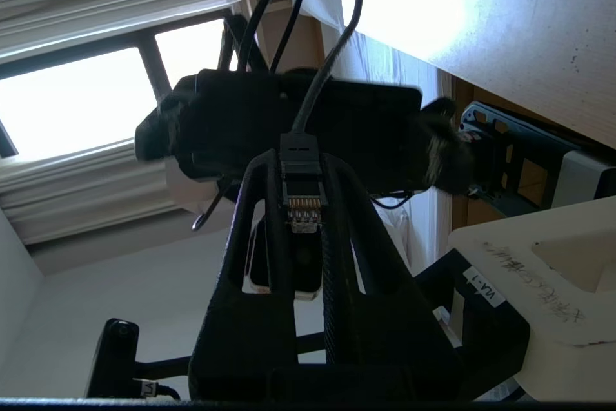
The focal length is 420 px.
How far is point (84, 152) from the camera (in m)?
2.629
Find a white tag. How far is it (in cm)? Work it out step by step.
Location: (487, 290)
Endpoints: (466, 269), (500, 303)
Size in pixels = sqrt((500 - 466)^2 + (303 - 269)^2) = 48 px
Real size: about 3.4 cm
Distance from the camera = focal length * real size / size in pixels = 420 * 3.4 / 48 = 29.8 cm
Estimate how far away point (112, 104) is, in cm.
268.5
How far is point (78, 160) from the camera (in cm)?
261.0
